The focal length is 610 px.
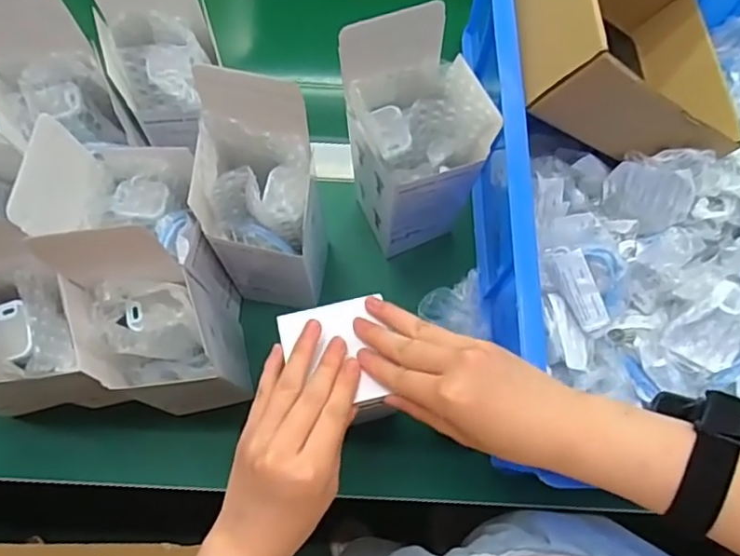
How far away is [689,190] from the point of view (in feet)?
1.668

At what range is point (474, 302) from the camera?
557 millimetres

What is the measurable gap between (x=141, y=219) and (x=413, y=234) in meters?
0.234

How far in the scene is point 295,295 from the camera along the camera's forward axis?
1.683ft

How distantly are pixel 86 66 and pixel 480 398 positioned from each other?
0.346 meters

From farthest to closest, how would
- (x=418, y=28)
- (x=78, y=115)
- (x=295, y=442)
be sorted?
1. (x=78, y=115)
2. (x=418, y=28)
3. (x=295, y=442)

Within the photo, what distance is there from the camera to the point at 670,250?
18.75 inches

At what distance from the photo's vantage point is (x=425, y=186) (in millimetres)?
457

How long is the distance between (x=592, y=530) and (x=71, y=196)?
42.6cm

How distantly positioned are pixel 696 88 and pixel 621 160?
124mm

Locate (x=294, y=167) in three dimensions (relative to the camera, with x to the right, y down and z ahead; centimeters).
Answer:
(-4.9, -7.2, 40.1)

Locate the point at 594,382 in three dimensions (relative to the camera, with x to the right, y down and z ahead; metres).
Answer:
(0.192, 0.089, 0.518)

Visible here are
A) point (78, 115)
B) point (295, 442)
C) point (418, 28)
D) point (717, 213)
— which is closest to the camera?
point (295, 442)

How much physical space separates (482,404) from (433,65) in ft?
0.793

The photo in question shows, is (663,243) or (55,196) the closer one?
(55,196)

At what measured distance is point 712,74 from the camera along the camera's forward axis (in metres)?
0.553

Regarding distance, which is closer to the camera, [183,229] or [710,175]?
[183,229]

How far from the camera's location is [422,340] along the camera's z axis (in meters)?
0.370

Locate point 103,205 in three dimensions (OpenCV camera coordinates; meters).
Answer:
(-0.180, -0.049, 0.416)

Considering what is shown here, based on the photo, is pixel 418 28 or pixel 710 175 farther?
pixel 710 175

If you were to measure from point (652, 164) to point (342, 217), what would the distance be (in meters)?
0.276

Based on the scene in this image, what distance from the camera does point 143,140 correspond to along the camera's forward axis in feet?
1.578

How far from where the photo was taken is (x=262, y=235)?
1.444 feet
